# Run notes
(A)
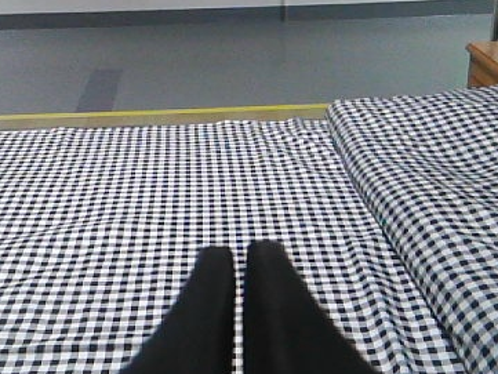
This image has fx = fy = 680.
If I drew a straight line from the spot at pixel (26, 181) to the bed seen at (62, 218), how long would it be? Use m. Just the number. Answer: 0.17
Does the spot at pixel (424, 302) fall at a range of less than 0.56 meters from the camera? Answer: no
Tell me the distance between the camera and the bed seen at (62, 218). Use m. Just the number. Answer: 1.13
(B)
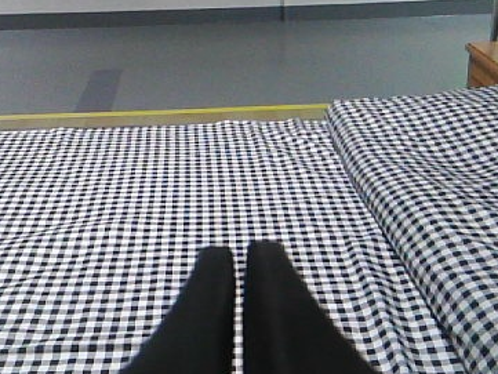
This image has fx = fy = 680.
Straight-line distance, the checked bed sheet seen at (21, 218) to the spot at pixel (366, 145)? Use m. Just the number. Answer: 0.61
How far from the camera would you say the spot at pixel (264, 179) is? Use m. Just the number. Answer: 1.24
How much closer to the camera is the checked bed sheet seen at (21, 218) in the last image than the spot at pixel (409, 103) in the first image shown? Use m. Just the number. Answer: 0.27
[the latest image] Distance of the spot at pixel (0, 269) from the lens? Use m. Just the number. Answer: 0.99
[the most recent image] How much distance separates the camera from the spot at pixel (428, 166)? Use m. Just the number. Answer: 1.15
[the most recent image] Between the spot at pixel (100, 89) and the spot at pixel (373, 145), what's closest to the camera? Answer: spot at pixel (373, 145)
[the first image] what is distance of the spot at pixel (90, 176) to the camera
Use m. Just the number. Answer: 1.28
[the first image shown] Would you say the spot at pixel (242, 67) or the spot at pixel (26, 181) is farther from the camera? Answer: spot at pixel (242, 67)
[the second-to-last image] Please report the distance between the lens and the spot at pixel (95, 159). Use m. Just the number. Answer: 1.35
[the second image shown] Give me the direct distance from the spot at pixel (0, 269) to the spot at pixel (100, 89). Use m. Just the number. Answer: 2.42
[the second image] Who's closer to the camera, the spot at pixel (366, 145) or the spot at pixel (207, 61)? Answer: spot at pixel (366, 145)
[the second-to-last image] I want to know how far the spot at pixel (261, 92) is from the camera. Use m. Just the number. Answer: 3.23
